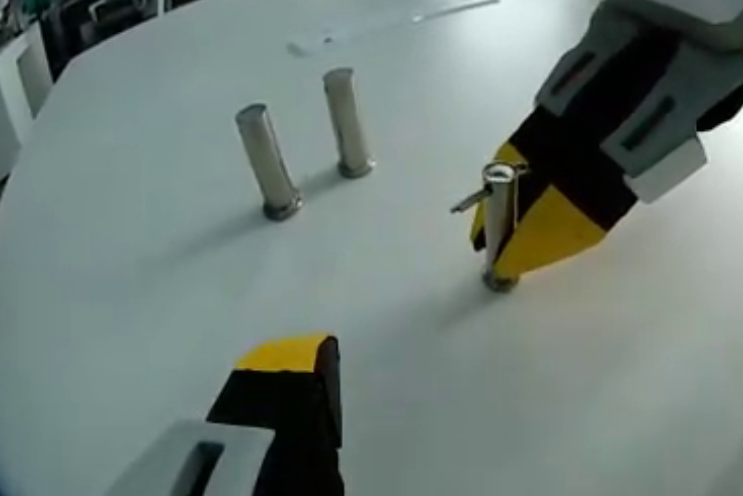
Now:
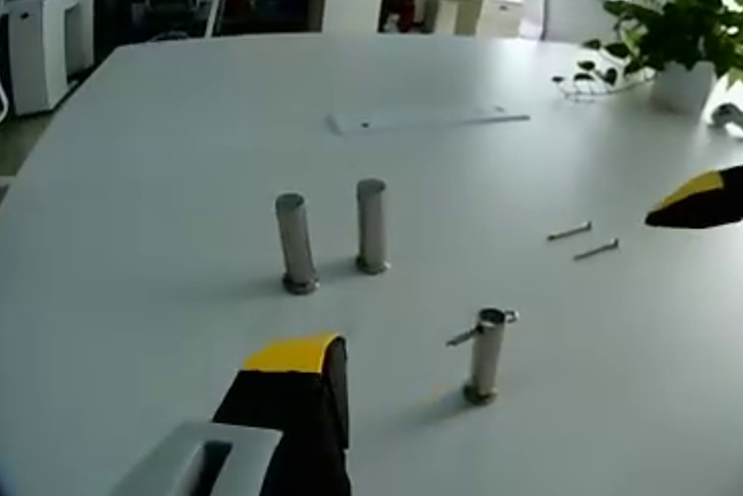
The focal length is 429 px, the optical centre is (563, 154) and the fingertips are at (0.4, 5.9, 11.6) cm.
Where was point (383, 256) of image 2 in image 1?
[366, 154]
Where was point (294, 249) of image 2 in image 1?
[268, 171]
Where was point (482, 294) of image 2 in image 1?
[483, 167]
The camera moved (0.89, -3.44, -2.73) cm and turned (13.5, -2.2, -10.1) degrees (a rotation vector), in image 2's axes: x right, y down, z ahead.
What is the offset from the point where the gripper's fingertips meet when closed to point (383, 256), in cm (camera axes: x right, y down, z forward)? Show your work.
In image 1: (366, 154)
Lens distortion: too large to triangulate
Depth by eye ≈ 27.5 cm
Right of the camera ≈ -12.6 cm
Down from the camera ≈ 7.1 cm
From the fingertips = (right, down, depth) - fingertips = (-12.6, 7.1, 27.5) - (0.4, 5.9, 11.6) = (-13.0, 1.2, 15.9) cm
Is that point where the fingertips would close? no
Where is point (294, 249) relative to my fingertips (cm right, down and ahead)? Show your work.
In image 1: (268, 171)
Lens distortion: too large to triangulate
Depth by eye ≈ 22.1 cm
Right of the camera ≈ -16.5 cm
Down from the camera ≈ 5.8 cm
From the fingertips = (right, down, depth) - fingertips = (-16.5, 5.8, 22.1) - (0.4, 5.9, 11.6) = (-16.9, -0.1, 10.5) cm
Is that point where the fingertips would close? no
